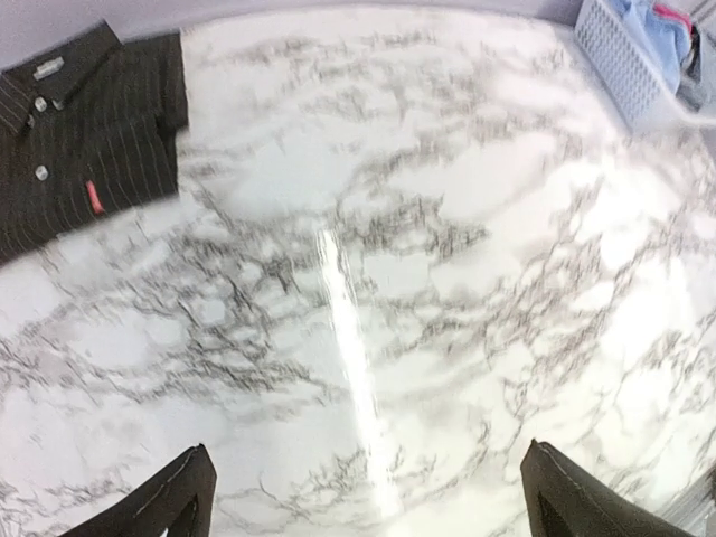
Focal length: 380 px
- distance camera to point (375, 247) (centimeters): 31.9
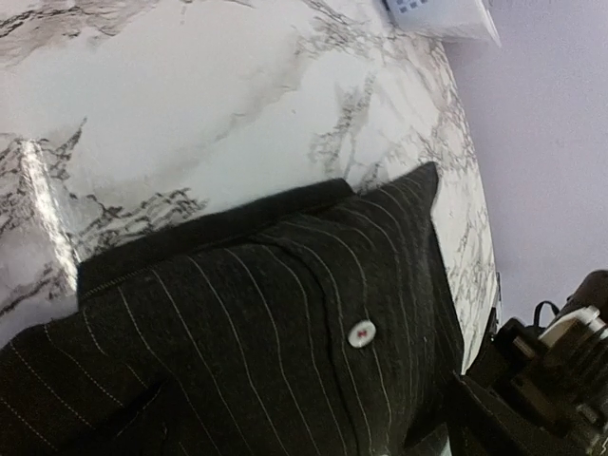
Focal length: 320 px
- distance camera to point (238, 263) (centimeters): 11.0
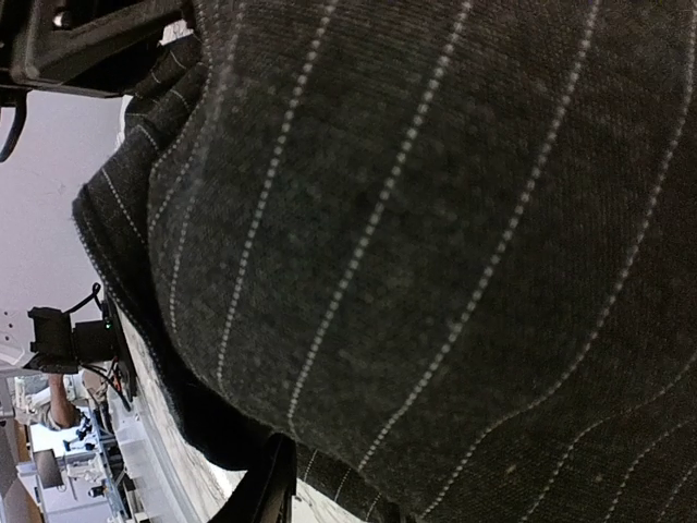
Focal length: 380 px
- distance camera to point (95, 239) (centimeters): 6.8
